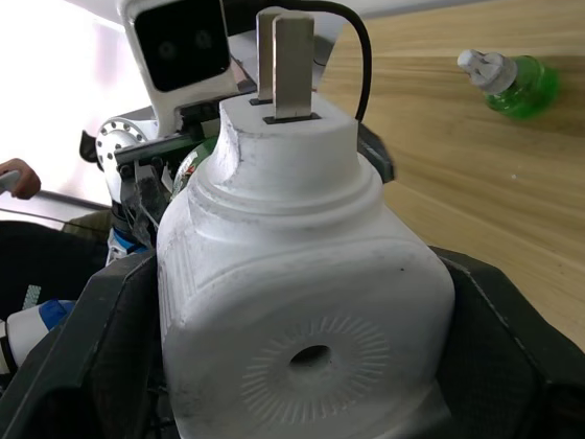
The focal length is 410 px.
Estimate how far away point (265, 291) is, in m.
0.07
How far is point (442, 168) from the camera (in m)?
0.37
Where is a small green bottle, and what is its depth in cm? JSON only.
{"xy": [518, 85], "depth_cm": 26.9}
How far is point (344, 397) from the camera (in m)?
0.08
